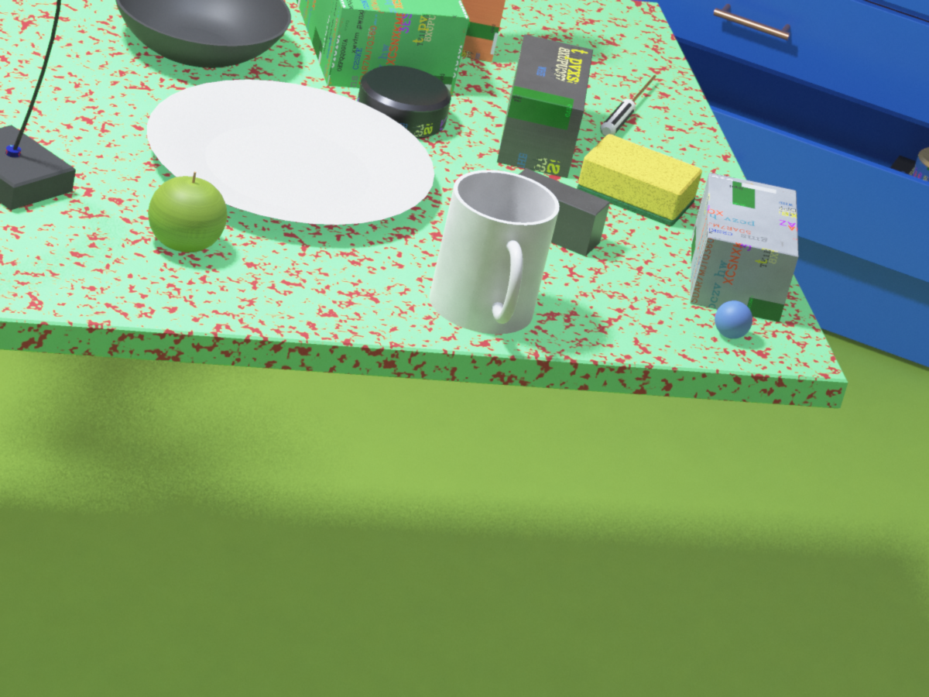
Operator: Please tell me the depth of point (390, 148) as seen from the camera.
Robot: Close to 2.95 m.
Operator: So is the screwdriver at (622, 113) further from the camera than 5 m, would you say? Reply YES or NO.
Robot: NO
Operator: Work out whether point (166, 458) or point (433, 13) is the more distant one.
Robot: Farther: point (166, 458)
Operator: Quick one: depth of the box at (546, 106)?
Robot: Depth: 2.96 m.
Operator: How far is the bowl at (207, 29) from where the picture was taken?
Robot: Estimated at 3.10 m.
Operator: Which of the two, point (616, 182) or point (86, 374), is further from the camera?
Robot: My answer is point (86, 374).
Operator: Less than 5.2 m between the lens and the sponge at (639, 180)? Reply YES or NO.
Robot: YES
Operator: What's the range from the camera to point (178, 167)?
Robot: 2.83 m, roughly.
